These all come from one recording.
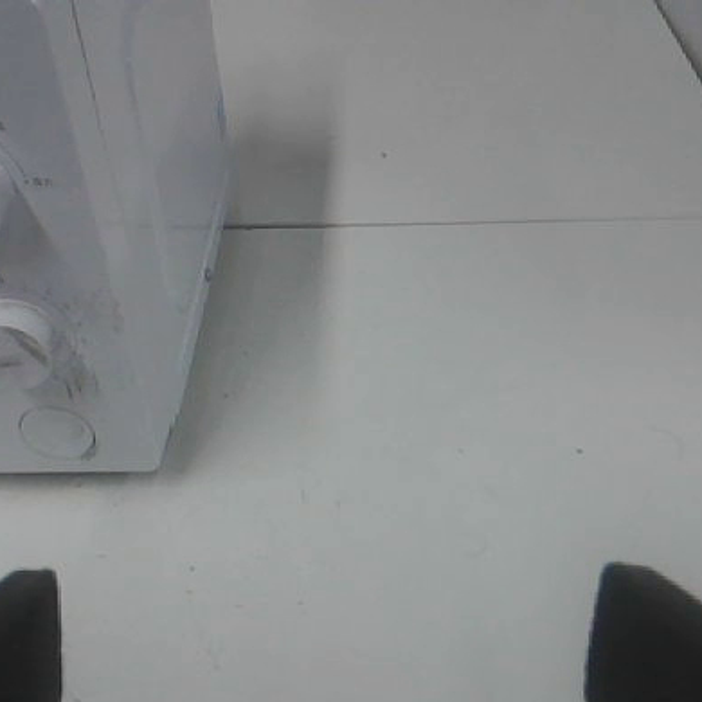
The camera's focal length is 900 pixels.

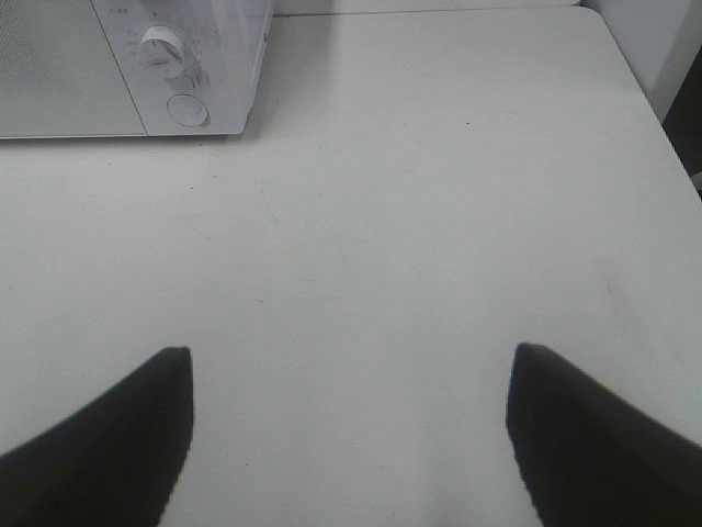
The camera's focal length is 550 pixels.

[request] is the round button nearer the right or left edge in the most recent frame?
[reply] Left.
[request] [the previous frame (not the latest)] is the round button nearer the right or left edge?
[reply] Left.
